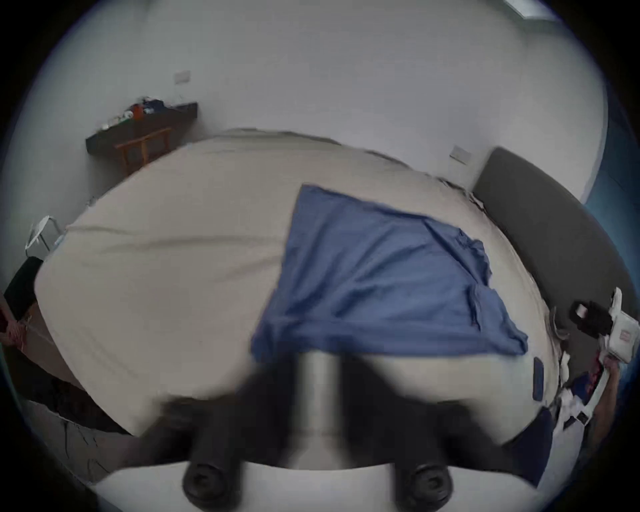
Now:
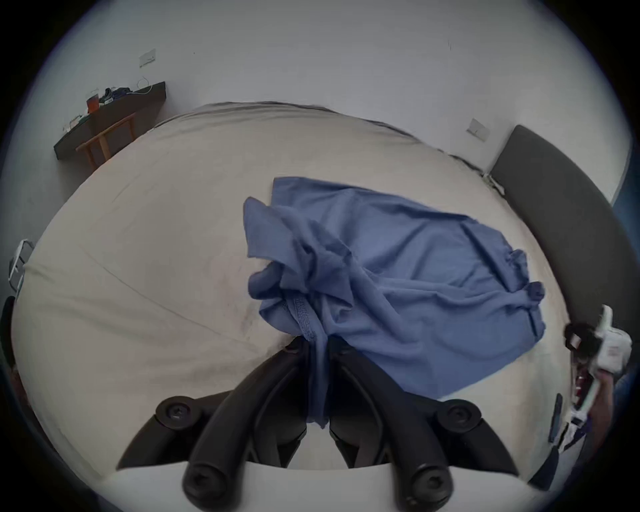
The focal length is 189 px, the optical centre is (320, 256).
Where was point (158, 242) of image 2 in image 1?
[234, 214]
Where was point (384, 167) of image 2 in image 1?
[372, 186]
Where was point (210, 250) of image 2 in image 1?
[270, 220]
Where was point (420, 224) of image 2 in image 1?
[391, 218]
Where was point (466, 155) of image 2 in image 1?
[449, 177]
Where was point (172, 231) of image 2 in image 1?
[243, 210]
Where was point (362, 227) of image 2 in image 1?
[353, 216]
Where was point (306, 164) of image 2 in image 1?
[320, 183]
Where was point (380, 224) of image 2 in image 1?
[364, 216]
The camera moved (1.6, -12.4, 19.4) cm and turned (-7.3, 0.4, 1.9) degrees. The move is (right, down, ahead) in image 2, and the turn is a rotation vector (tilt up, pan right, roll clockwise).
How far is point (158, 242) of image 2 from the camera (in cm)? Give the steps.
In image 1: (234, 214)
Lens distortion: too large to triangulate
Estimated depth ~ 20.2 cm
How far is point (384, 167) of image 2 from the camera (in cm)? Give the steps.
In image 1: (372, 186)
Lens distortion: too large to triangulate
Estimated depth ~ 45.0 cm
